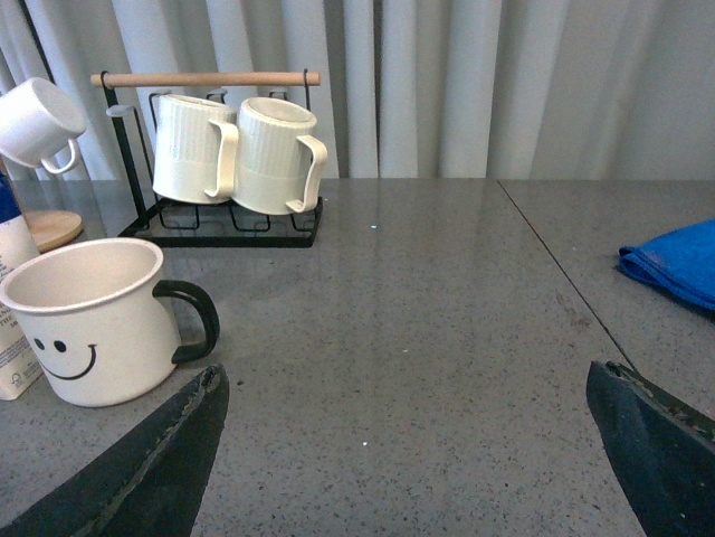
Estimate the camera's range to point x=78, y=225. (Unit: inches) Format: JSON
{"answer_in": 21.8}
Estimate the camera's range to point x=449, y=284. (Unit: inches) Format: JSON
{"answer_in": 17.1}
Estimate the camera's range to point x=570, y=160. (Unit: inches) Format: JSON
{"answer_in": 28.8}
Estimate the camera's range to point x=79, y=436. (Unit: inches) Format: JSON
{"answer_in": 11.1}
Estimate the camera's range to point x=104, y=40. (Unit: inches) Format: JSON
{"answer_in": 25.2}
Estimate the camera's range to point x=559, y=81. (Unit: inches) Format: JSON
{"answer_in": 26.2}
